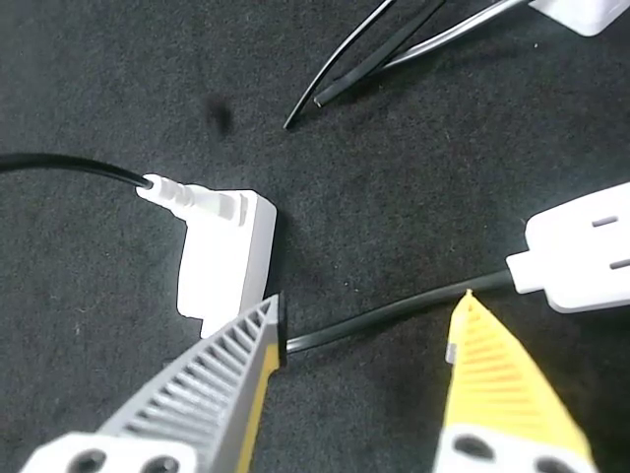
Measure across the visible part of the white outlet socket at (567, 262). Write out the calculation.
True span ≈ 3.0 cm
Opposite edges: (567, 202), (567, 312)
Apparent span = 312 - 202 = 110 px
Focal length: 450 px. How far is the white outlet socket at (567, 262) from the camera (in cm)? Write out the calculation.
Depth = focal length · true span / apparent span = 450 · 3.0 / 110 = 12.3 cm
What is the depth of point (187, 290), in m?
0.168
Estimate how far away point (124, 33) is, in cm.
24.5
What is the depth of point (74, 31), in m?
0.263
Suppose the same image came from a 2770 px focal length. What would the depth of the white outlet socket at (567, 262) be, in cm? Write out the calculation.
Depth = focal length · true span / apparent span = 2770 · 3.0 / 110 = 75.5 cm
